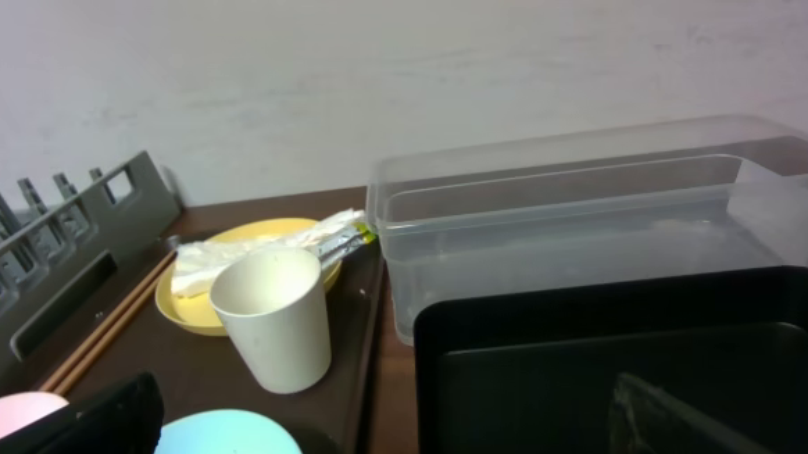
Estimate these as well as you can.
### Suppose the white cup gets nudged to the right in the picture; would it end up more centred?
yes

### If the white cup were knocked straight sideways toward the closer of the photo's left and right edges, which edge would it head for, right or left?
left

